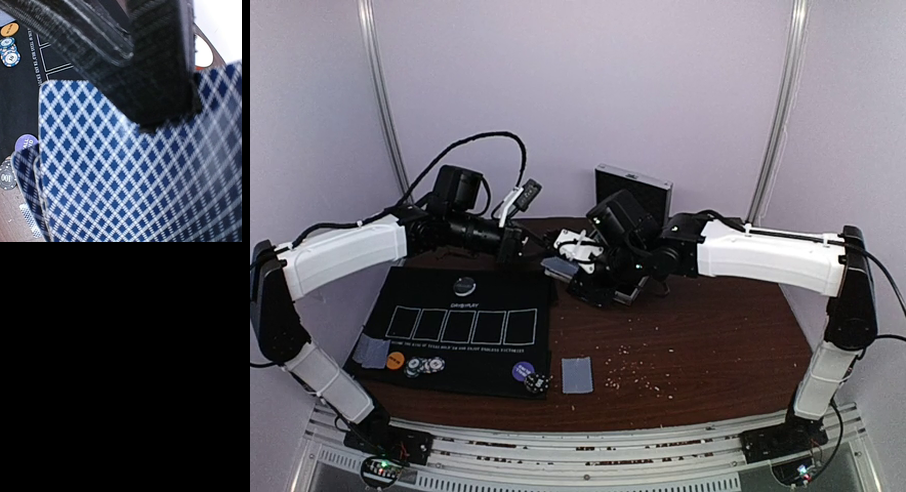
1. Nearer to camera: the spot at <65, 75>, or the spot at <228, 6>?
spot at <65, 75>
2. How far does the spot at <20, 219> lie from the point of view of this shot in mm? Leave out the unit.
215
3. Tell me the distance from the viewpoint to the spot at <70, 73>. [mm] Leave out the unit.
315
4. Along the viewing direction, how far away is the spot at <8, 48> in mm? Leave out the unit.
298
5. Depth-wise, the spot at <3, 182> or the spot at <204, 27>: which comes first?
spot at <3, 182>
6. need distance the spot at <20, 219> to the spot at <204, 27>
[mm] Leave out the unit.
704
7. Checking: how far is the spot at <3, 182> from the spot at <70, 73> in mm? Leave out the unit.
228
